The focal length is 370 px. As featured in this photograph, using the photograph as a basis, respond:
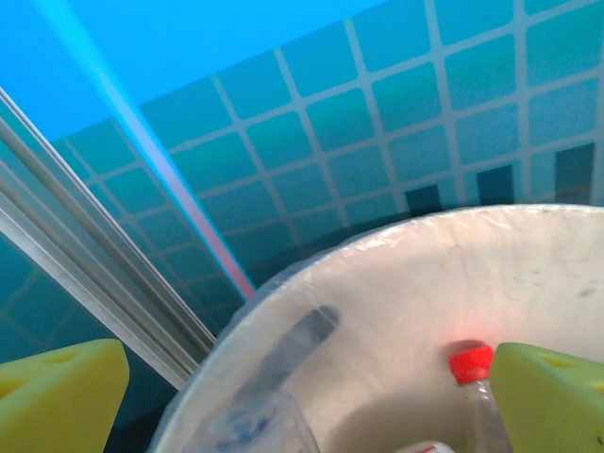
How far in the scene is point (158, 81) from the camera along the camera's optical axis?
204mm

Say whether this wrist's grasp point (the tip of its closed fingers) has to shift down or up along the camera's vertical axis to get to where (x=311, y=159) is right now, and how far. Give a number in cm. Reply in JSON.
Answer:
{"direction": "up", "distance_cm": 7.5}

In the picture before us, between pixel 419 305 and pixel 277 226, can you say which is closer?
pixel 419 305

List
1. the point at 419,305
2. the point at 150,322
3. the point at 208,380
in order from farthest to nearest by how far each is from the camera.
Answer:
1. the point at 150,322
2. the point at 419,305
3. the point at 208,380

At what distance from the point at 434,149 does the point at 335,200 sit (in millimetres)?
68

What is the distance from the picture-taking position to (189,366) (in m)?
0.320

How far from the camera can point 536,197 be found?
227 millimetres

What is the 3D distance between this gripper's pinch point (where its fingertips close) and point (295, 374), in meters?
0.134

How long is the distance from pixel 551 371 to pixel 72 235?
10.80 inches

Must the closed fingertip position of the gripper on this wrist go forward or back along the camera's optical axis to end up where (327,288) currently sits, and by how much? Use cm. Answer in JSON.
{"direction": "forward", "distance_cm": 11.7}

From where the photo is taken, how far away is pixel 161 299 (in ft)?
0.980

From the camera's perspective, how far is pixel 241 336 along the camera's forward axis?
0.611 feet

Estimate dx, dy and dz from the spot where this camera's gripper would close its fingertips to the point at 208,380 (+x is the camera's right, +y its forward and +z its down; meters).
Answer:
(-0.046, 0.081, 0.039)

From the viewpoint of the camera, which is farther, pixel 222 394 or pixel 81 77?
pixel 81 77

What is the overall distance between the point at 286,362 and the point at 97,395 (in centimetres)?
13.7

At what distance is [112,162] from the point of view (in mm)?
238

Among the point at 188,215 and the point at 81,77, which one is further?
the point at 188,215

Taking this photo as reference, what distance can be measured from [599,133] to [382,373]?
0.191 metres

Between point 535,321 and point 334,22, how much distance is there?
0.656 ft

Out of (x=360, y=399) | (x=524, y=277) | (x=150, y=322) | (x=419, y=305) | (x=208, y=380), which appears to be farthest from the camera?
(x=150, y=322)

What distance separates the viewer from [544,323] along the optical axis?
21.0cm

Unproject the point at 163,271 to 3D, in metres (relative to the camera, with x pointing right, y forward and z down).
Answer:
(-0.111, 0.294, 0.036)

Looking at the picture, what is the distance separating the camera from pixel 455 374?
0.240m

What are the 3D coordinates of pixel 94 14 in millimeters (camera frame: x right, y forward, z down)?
(-105, 183, -107)

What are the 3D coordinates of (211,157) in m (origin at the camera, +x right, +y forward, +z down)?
(-0.056, 0.229, -0.043)

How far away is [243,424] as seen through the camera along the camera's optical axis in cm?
18.0

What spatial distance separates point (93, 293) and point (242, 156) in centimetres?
15.0
